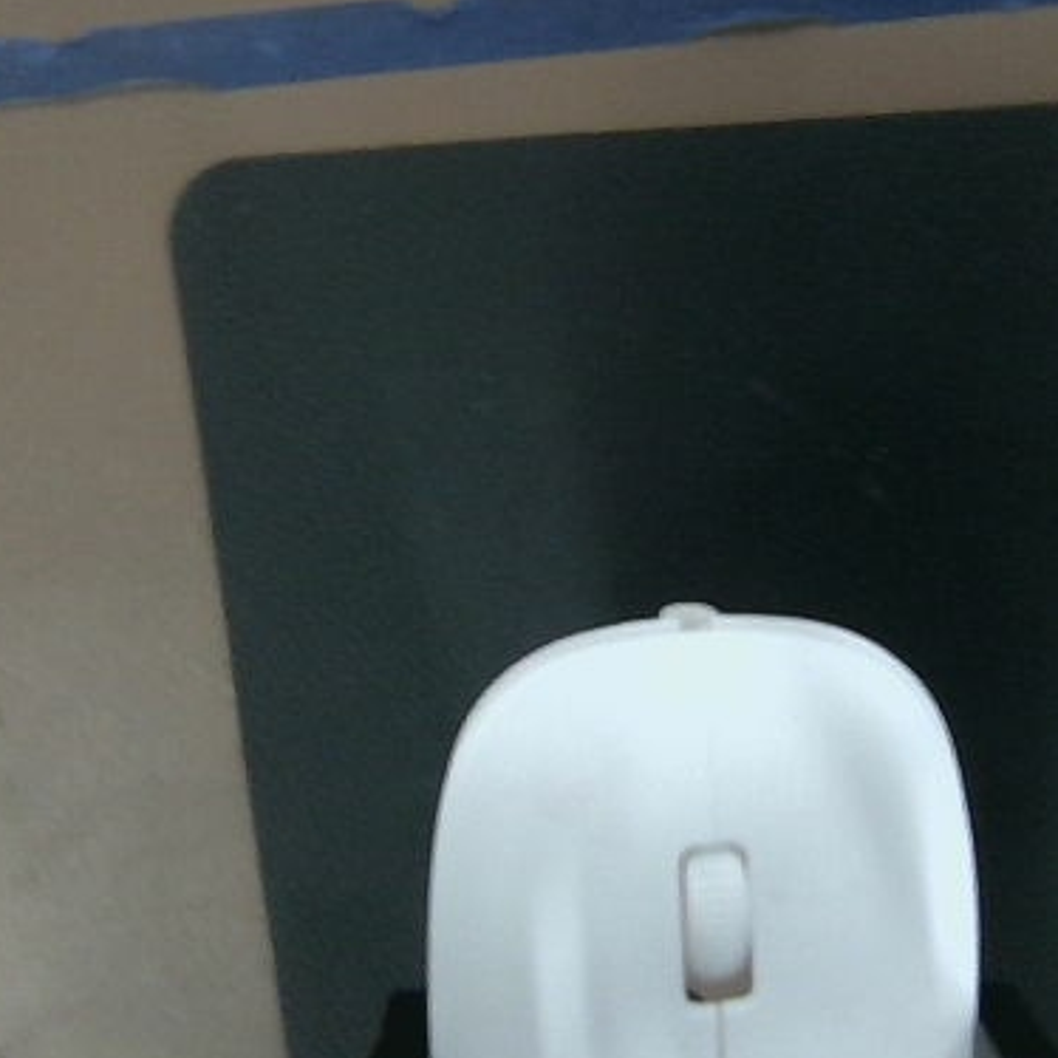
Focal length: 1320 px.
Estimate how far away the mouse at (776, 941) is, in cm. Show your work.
True span ≈ 5.9 cm
Opposite edges: (427, 922), (978, 953)
Span in pixels = √((978 − 427)² + (953 − 922)²) = 552 px
Depth = focal length × true span ÷ span in pixels = 1320 × 5.9 ÷ 552 = 14.1 cm
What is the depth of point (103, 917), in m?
0.203
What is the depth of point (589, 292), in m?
0.191
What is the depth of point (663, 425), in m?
0.195
